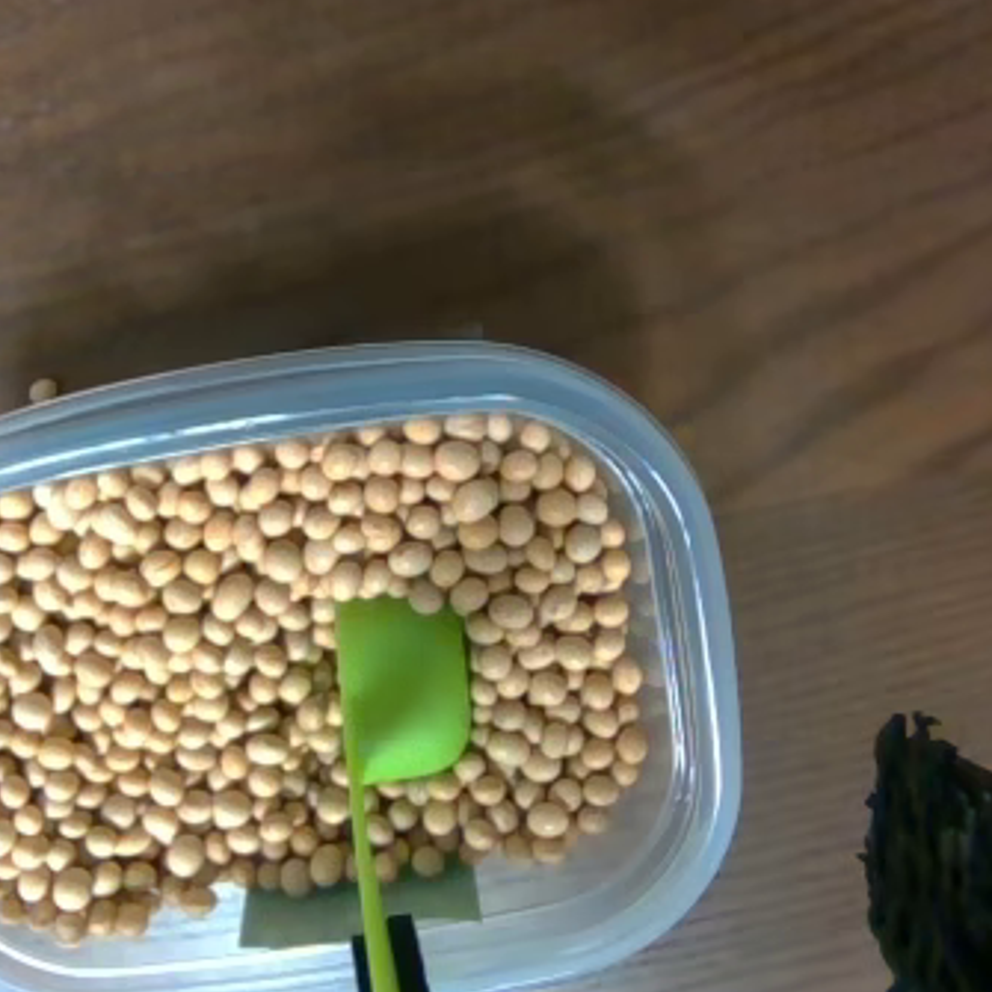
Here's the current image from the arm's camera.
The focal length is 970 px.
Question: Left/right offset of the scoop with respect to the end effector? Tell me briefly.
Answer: Something like 0.008 m right.

